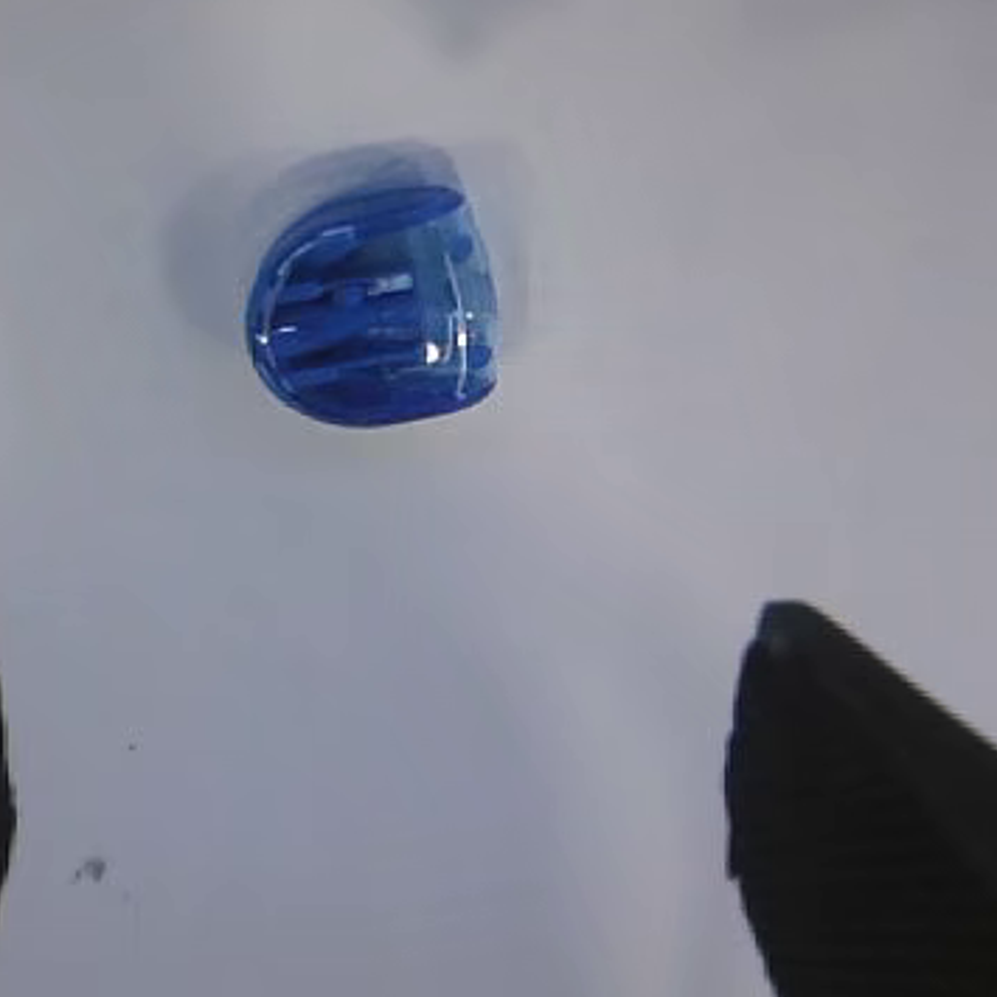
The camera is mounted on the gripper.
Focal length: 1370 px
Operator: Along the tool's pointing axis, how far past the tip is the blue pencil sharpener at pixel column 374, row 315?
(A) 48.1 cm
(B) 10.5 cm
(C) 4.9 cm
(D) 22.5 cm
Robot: (B)
